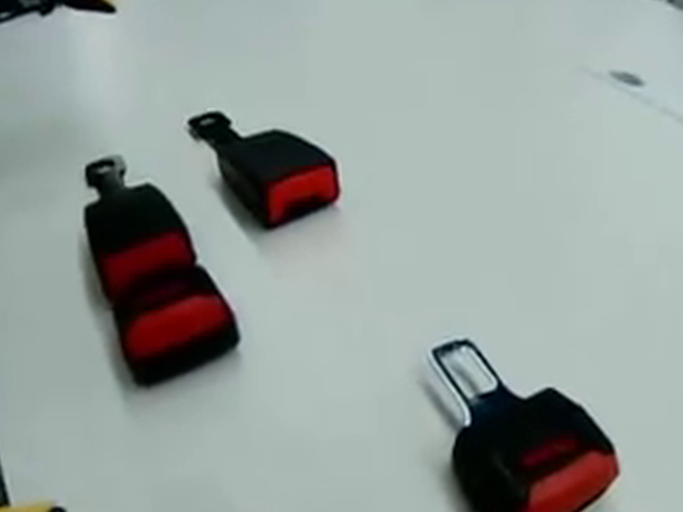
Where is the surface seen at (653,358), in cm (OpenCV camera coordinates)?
(15.2, 4.9, 23.3)

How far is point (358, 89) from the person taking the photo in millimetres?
449

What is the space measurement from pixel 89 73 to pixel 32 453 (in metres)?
0.437

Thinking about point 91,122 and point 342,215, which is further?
point 91,122

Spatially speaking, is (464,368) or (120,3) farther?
(120,3)

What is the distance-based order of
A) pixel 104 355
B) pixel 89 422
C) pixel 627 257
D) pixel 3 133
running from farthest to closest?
pixel 3 133, pixel 627 257, pixel 104 355, pixel 89 422

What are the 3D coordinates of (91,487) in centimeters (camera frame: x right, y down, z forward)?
(-9.7, 8.8, 18.2)

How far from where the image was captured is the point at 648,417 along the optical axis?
0.208m

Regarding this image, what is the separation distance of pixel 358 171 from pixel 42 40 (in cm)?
56.0

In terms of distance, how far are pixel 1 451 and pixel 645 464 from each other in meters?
0.271

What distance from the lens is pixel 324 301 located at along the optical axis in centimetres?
26.1

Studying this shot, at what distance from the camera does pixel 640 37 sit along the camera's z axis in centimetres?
66.2

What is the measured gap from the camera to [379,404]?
0.216 metres

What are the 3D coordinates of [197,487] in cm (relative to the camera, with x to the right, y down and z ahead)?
(-5.4, 8.6, 18.6)

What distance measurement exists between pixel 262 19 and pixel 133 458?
564mm

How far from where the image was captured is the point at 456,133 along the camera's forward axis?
1.283 ft

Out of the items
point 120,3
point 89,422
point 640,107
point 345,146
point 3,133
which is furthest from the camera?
point 120,3

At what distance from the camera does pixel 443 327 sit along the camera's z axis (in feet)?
0.814

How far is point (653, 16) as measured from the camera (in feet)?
2.551

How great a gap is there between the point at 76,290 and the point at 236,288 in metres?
0.088

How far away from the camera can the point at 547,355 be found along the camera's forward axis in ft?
0.770

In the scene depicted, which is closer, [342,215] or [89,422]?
[89,422]

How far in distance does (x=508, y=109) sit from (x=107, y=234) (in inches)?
12.93
